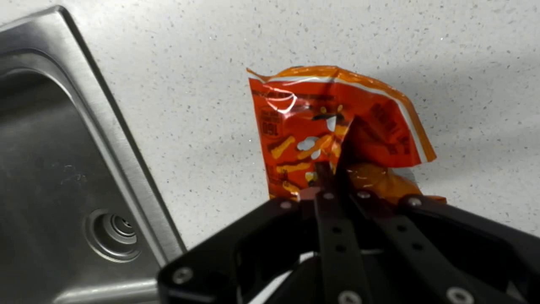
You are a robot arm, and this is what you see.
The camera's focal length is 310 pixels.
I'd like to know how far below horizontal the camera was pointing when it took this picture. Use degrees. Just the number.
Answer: 66
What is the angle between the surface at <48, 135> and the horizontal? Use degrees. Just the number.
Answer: 2
